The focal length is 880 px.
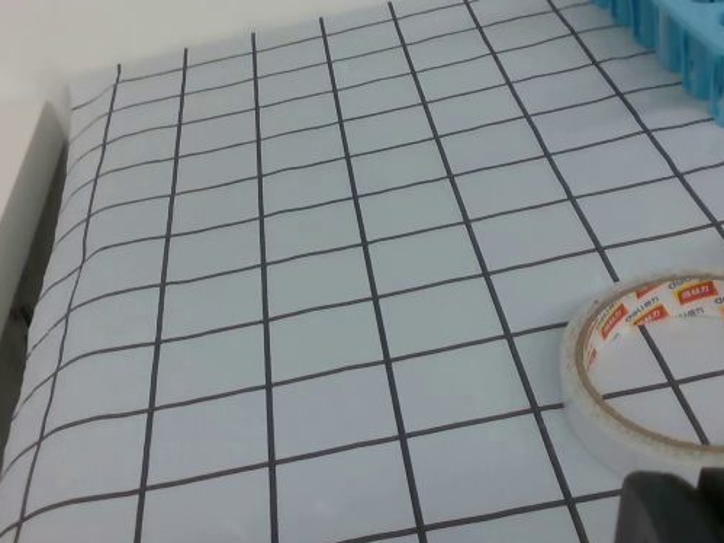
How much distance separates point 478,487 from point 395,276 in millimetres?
129

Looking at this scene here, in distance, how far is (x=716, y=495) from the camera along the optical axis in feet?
0.337

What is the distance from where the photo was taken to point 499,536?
28.2 cm

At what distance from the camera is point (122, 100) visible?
0.634 m

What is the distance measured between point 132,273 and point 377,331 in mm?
146

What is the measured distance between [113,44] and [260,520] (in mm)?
497

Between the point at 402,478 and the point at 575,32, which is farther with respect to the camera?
the point at 575,32

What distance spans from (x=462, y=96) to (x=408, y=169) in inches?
3.28

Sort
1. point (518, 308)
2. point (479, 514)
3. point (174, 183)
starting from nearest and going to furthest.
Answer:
1. point (479, 514)
2. point (518, 308)
3. point (174, 183)

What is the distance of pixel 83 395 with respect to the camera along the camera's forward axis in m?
0.378

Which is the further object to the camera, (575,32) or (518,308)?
(575,32)

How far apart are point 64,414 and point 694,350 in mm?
254

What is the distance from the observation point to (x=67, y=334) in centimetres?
42.0

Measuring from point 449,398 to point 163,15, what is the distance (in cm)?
46.6

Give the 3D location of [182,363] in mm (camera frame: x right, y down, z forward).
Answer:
(-79, 40, 383)

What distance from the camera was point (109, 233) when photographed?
1.593ft

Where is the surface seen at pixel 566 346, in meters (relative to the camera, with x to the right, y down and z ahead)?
(0.074, 0.027, 0.321)

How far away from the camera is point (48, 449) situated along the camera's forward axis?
35.7 centimetres

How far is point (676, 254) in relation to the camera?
0.375 metres

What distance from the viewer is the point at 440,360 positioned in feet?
1.158

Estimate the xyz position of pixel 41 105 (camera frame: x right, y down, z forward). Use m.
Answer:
(-0.254, -0.131, 0.706)

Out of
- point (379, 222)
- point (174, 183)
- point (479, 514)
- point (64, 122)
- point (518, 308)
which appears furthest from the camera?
point (64, 122)
